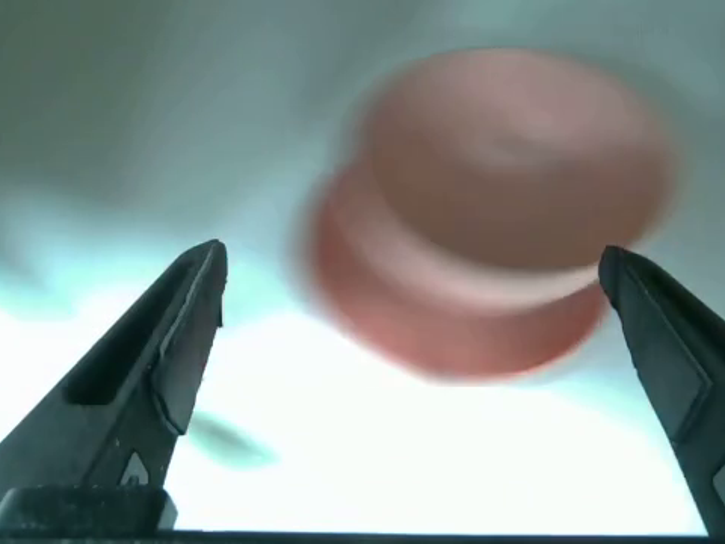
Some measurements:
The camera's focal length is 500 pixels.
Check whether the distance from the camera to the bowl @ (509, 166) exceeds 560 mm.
no
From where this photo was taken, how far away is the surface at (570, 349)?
The depth is 237 mm.
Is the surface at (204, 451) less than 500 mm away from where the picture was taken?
yes
